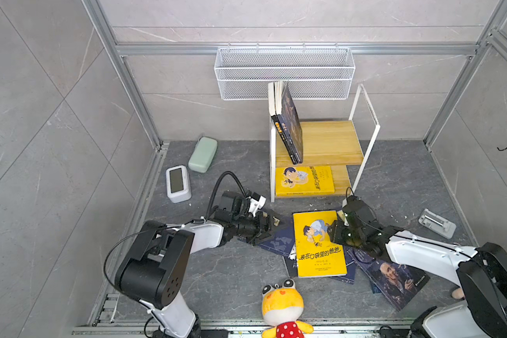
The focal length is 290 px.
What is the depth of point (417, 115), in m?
1.180
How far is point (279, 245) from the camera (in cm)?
90.9
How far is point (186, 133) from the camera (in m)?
1.236
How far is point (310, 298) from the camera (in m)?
0.829
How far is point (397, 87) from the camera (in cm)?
108.0
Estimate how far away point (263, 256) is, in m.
0.909
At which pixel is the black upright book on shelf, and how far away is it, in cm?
(282, 105), 75.4 cm
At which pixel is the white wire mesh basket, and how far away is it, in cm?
(233, 66), 94.2 cm
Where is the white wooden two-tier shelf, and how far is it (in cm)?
(335, 144), 93.6 cm
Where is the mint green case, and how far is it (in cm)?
(202, 155), 115.4 cm
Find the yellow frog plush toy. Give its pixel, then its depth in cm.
(282, 304), 74.7 cm
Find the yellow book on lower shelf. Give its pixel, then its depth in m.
(307, 179), 1.043 m
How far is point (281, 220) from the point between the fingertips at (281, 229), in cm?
5.8
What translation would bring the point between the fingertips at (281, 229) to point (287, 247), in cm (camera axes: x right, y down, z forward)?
2.0, 5.6, 0.2
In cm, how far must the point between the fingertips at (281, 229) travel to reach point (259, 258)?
11.7
